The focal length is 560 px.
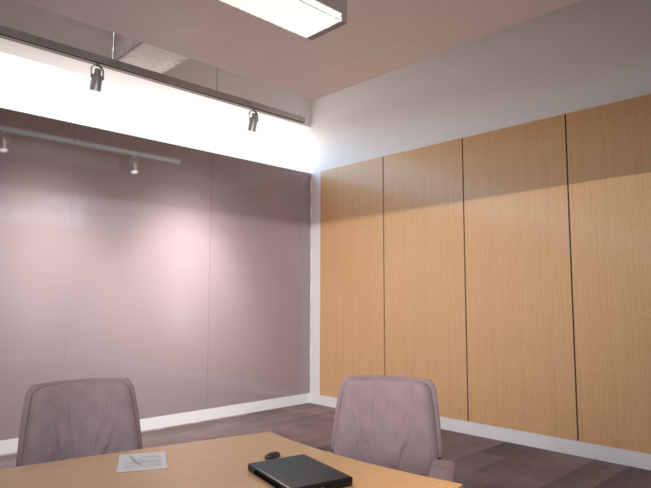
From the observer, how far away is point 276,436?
8.00ft

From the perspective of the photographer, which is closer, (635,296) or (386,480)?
(386,480)

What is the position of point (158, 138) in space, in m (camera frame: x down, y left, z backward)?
(-1.21, 1.91, -6.46)

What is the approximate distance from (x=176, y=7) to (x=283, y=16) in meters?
1.60

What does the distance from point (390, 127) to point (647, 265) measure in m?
3.20

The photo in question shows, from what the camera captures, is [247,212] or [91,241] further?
[247,212]

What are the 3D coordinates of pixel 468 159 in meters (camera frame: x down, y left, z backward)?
(-0.88, -1.49, -5.87)

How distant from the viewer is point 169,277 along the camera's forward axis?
607 centimetres

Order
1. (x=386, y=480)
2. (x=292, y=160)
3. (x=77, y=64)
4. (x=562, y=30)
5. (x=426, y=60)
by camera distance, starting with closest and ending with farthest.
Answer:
1. (x=386, y=480)
2. (x=562, y=30)
3. (x=77, y=64)
4. (x=426, y=60)
5. (x=292, y=160)

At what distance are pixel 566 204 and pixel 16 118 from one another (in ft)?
16.6

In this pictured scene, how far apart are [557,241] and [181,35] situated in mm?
3633

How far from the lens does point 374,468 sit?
6.51ft

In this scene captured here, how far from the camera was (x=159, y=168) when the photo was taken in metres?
6.08

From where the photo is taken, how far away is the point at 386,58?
13.5 feet

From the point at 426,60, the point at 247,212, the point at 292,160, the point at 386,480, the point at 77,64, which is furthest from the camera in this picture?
the point at 292,160

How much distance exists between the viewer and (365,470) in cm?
196

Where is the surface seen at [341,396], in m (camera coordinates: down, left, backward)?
(0.78, -0.08, -2.86)

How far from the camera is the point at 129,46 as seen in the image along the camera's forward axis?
553cm

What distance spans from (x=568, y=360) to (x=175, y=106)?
16.4 feet

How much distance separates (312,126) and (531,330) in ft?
13.2

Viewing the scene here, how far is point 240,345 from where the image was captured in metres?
6.65

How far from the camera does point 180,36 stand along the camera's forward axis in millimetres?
3782

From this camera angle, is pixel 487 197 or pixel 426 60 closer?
pixel 487 197
